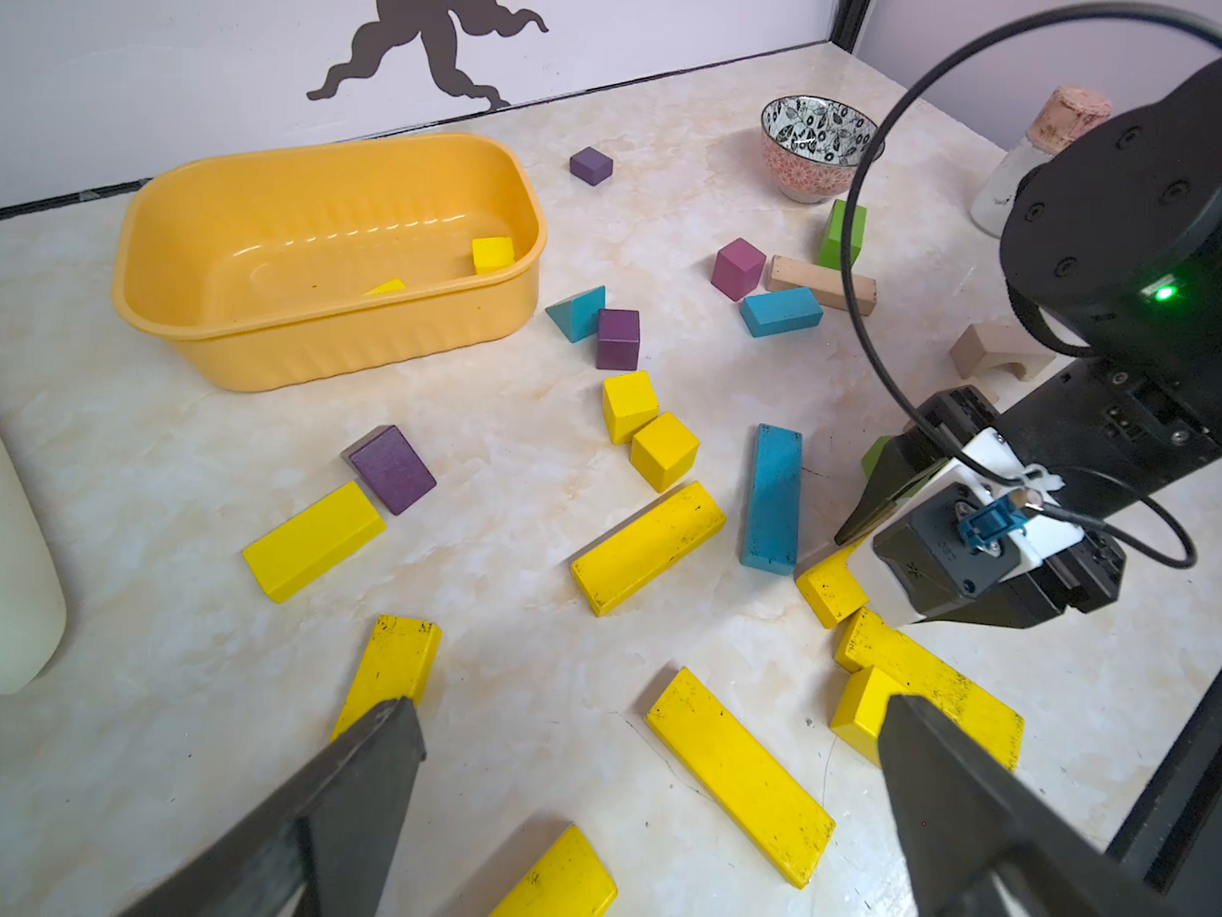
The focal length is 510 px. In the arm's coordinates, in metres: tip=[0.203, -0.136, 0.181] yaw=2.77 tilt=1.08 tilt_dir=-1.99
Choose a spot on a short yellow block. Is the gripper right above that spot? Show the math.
Short yellow block: pixel (392, 673)
Spot straight below the gripper: (617, 786)
Gap right in the image ~ -0.108 m
Gap up in the image ~ 0.042 m
Image right, in the arm's axes = (cos(yaw), sin(yaw)) = (cos(2.77), sin(2.77)) = (-0.932, 0.363)
Image up, in the arm's axes = (-sin(yaw), cos(yaw)) = (-0.363, -0.932)
Move = gap right * image right + gap up * image up = -0.108 * (-0.932, 0.363) + 0.042 * (-0.363, -0.932) = (0.085, -0.078) m
Goal = tip + move = (0.203, -0.136) + (0.085, -0.078) = (0.288, -0.214) m
Distance to move = sqrt(0.085**2 + (-0.078)**2) = 0.115 m
Lined up (within 0.02 m)? 0.115 >= 0.02, so no
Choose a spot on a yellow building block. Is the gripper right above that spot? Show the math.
Yellow building block: pixel (667, 533)
Spot straight below the gripper: (617, 786)
Gap right in the image ~ 0.025 m
Gap up in the image ~ 0.115 m
Image right, in the arm's axes = (cos(yaw), sin(yaw)) = (cos(2.77), sin(2.77)) = (-0.932, 0.363)
Image up, in the arm's axes = (-sin(yaw), cos(yaw)) = (-0.363, -0.932)
Move = gap right * image right + gap up * image up = 0.025 * (-0.932, 0.363) + 0.115 * (-0.363, -0.932) = (-0.065, -0.098) m
Goal = tip + move = (0.203, -0.136) + (-0.065, -0.098) = (0.138, -0.234) m
Distance to move = sqrt((-0.065)**2 + (-0.098)**2) = 0.118 m
Lined up (within 0.02 m)? 0.118 >= 0.02, so no
